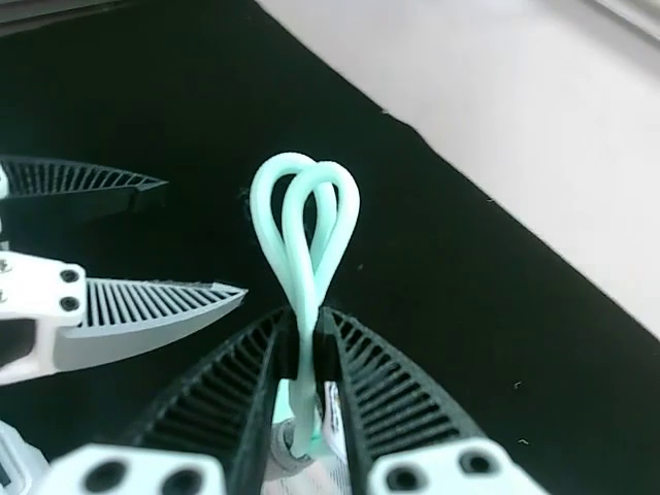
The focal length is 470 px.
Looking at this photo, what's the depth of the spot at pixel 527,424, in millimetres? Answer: 423 mm
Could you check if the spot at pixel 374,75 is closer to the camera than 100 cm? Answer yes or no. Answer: yes
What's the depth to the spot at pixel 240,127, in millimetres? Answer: 609 mm
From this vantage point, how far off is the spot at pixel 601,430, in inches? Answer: 17.0 in
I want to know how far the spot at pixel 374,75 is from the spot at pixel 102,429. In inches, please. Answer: 20.2 in
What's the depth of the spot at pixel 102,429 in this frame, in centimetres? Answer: 36.5 cm
